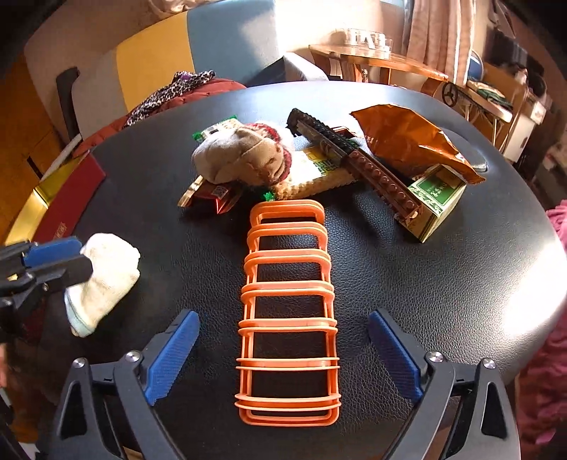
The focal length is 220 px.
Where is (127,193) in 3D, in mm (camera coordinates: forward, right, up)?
(210, -188, 67)

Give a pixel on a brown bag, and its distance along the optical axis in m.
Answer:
[407, 141], 0.139 m

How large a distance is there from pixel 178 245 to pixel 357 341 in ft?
0.475

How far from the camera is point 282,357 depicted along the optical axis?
0.111m

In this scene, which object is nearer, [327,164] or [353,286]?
[353,286]

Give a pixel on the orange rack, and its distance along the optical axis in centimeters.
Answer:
[289,311], 12.5 centimeters

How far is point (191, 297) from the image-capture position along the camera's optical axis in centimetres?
13.4

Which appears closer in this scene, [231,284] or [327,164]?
[231,284]

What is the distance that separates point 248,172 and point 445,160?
0.475 feet

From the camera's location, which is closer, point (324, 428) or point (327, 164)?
point (324, 428)

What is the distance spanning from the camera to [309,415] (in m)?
0.088

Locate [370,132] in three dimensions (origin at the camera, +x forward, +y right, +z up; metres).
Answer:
(0.159, 0.076, 0.100)

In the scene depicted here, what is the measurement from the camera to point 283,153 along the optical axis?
0.127 meters

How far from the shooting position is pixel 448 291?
118mm

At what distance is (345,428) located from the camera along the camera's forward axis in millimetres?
85

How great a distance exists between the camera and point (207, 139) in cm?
14.8

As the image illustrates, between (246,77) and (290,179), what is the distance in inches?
34.45

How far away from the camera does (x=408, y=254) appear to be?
13.6cm

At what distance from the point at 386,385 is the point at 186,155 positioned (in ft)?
0.967
